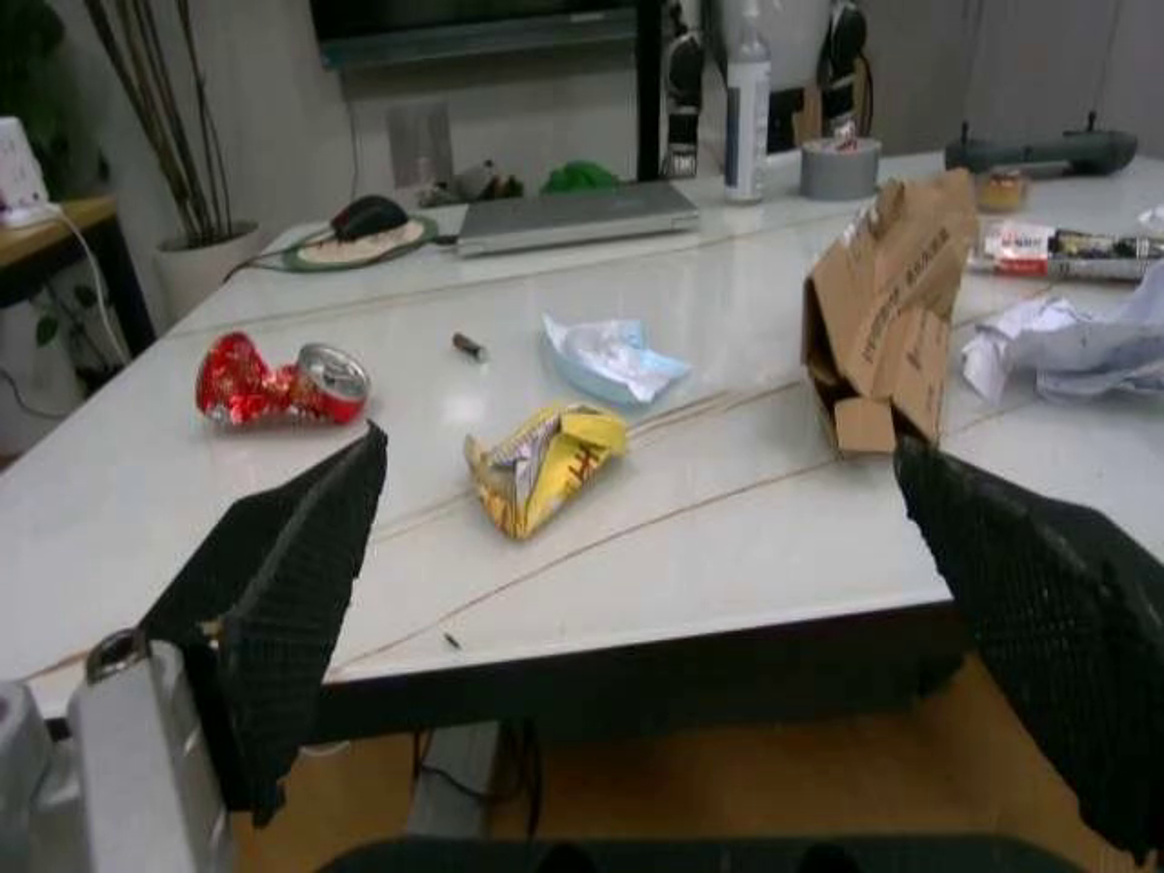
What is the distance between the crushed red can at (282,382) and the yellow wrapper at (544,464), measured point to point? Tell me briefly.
About 9.4 inches.

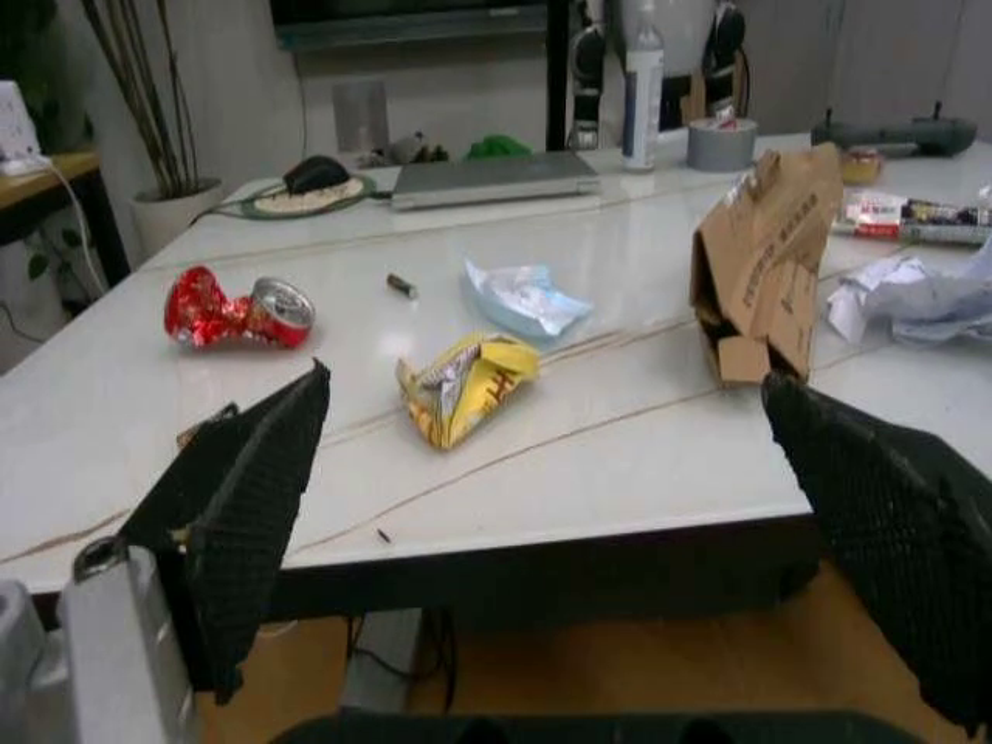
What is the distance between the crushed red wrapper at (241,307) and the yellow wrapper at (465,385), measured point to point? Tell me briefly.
About 9.5 inches.

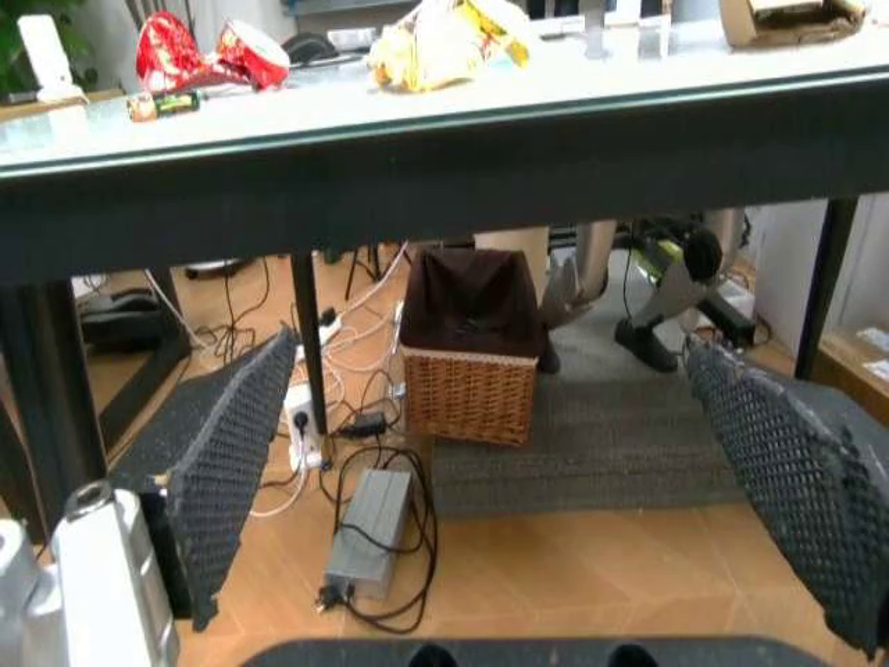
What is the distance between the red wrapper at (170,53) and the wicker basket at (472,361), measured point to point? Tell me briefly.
About 28.6 inches.

